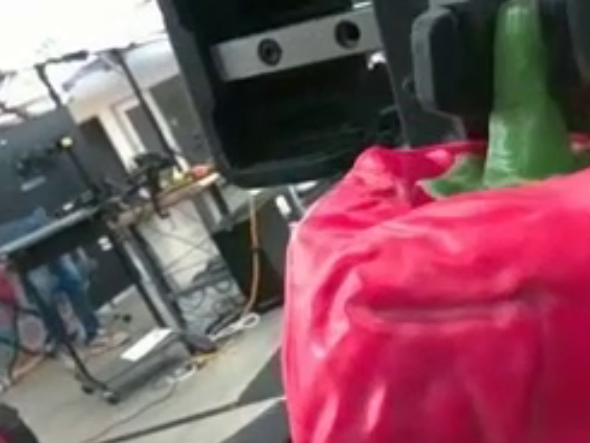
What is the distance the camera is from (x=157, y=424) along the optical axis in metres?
3.486

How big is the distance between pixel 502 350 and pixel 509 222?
1.3 centimetres

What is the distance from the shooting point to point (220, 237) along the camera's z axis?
413.3cm

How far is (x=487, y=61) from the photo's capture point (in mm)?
99

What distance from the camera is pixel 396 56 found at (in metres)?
0.162

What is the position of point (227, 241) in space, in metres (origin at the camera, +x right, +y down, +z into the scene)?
(-0.323, 0.113, 4.131)

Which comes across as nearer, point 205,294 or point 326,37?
point 326,37

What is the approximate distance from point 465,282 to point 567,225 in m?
0.012

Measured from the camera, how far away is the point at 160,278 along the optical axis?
4.256 m

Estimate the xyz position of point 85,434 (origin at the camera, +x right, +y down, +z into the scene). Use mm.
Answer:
(-971, 1016, 3837)

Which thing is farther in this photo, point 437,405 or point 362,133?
point 362,133

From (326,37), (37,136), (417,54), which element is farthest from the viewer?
(37,136)

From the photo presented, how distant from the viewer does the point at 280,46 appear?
0.187 metres

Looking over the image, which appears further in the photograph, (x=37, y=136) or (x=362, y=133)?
(x=37, y=136)

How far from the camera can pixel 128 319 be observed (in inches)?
170.67

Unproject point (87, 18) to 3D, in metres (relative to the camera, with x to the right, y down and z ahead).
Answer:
(-1.147, -1.151, 4.897)

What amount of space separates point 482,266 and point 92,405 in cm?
434.1

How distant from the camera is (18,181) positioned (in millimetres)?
4005

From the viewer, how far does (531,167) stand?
96 mm

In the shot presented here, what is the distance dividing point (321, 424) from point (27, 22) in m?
5.080

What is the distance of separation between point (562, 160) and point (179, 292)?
426.6 cm

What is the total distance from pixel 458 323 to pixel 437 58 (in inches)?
1.40

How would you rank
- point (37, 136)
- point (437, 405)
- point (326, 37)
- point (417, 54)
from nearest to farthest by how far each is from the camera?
point (437, 405)
point (417, 54)
point (326, 37)
point (37, 136)
